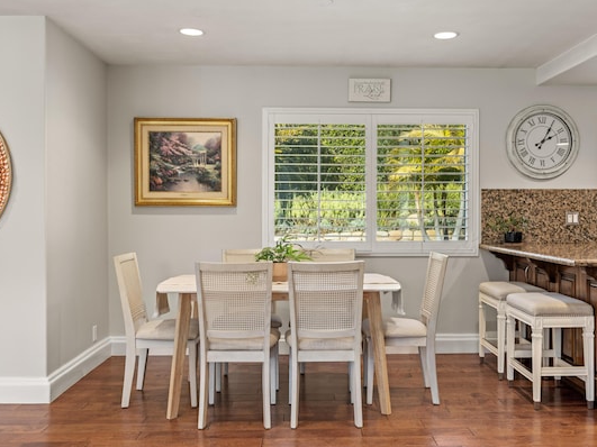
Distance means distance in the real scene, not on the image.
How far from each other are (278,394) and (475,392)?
1.34m

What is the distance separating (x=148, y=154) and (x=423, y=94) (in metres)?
2.44

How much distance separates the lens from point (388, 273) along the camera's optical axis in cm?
507

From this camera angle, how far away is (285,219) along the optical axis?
5.05 meters

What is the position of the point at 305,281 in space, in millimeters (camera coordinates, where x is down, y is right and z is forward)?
(322, 38, 3245)

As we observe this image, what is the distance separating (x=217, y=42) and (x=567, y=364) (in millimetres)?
3401

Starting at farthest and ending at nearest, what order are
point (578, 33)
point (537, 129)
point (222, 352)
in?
1. point (537, 129)
2. point (578, 33)
3. point (222, 352)

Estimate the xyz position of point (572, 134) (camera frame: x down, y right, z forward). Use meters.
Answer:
(-0.79, 2.41, 5.03)

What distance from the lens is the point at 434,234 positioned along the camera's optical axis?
5061mm

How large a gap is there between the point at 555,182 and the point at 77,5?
159 inches

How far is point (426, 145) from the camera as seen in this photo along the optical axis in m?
5.05

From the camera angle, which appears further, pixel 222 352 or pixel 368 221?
pixel 368 221

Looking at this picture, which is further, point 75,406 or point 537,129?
point 537,129

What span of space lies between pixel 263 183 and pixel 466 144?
180 cm

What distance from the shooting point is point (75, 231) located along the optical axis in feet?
14.3

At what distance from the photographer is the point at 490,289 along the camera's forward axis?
4.47 metres

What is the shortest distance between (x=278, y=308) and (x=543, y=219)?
8.07ft

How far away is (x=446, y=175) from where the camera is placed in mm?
5046

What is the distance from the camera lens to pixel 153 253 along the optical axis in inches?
201

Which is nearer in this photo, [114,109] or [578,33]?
[578,33]

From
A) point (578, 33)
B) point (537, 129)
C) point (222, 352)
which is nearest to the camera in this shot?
point (222, 352)

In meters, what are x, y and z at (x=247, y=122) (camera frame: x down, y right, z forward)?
(-0.87, -0.44, 5.07)

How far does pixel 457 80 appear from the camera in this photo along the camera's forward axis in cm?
506
